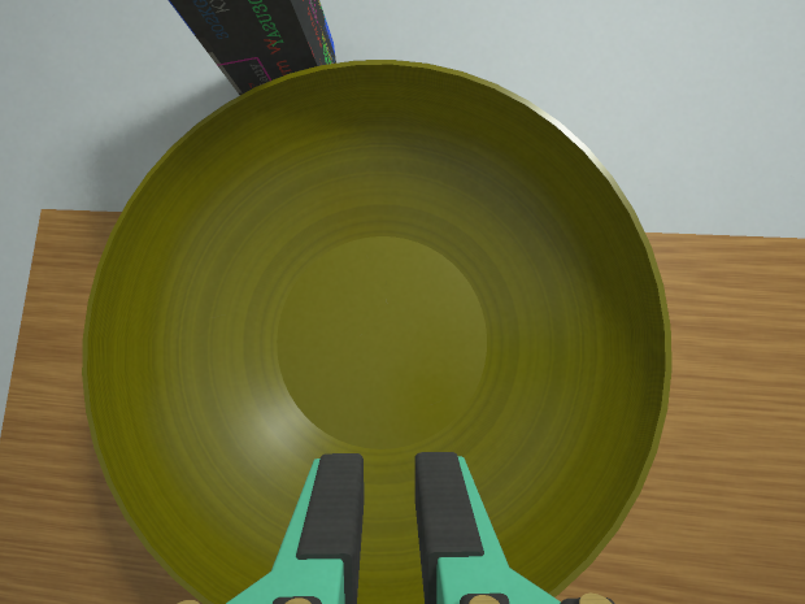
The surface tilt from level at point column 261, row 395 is 33 deg.
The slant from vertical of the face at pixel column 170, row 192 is 20 deg.
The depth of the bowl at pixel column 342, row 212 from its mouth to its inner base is 67 mm.
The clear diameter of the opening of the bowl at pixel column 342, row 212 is 225 mm.
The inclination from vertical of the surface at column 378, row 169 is 47 deg.
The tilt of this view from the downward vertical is 8 deg.
